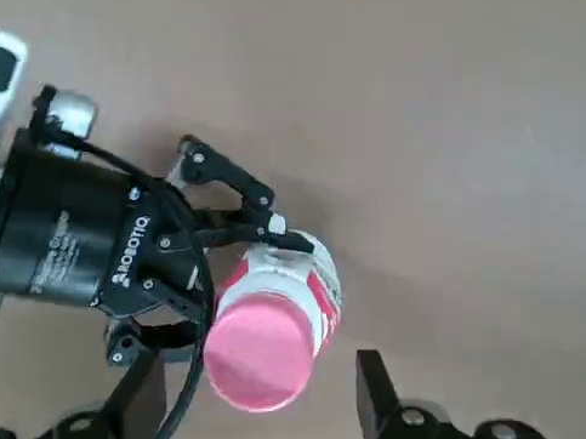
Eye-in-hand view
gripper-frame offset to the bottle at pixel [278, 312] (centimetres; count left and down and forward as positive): (0, -1, 2)
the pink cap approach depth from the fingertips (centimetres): 2
